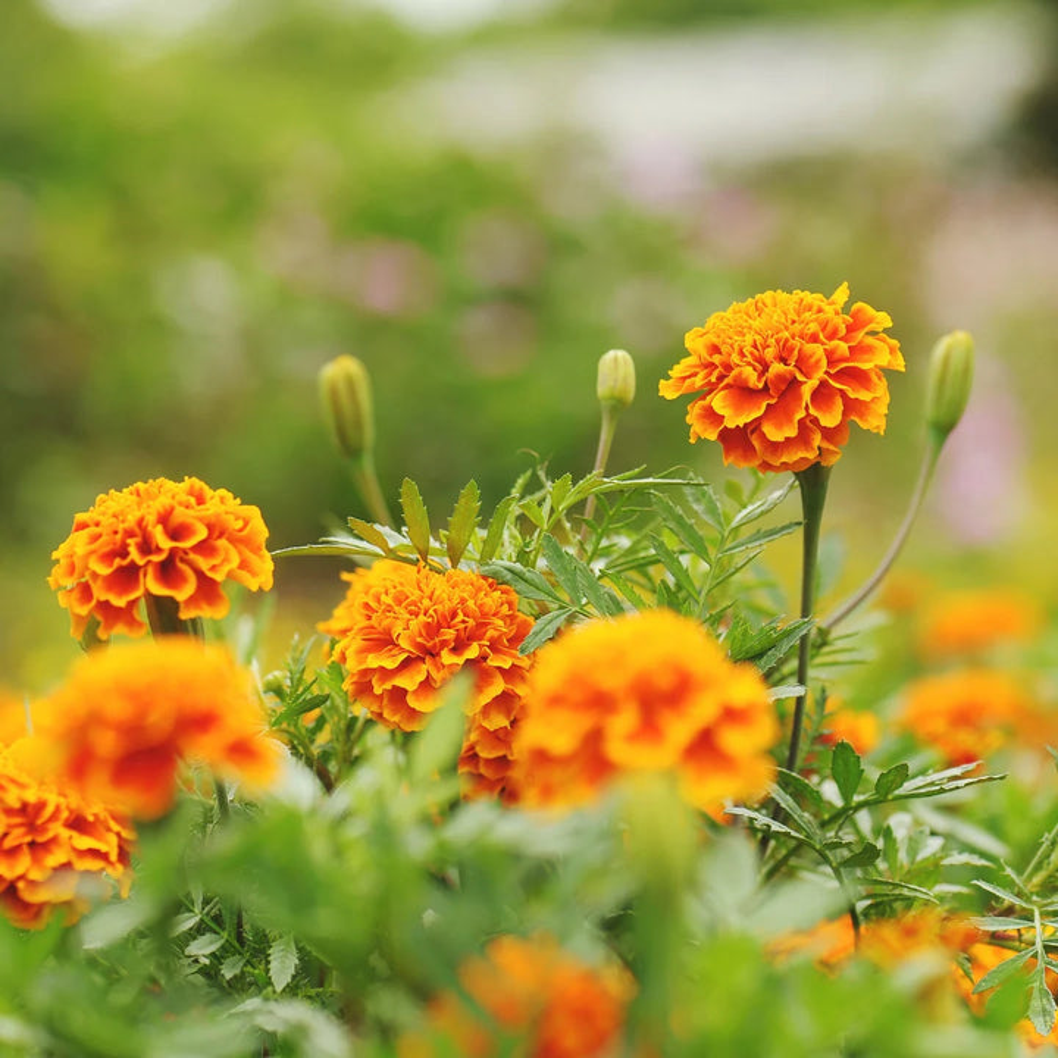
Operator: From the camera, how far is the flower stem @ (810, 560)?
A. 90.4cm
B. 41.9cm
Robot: B
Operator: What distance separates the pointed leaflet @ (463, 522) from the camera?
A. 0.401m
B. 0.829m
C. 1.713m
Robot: A
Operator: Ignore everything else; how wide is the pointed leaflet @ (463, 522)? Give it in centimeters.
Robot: 0.6cm
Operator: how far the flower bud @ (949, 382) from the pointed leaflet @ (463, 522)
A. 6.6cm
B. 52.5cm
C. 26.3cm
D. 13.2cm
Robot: D
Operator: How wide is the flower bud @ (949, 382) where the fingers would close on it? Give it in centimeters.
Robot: 1.0cm
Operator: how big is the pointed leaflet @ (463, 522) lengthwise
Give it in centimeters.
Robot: 1.8cm
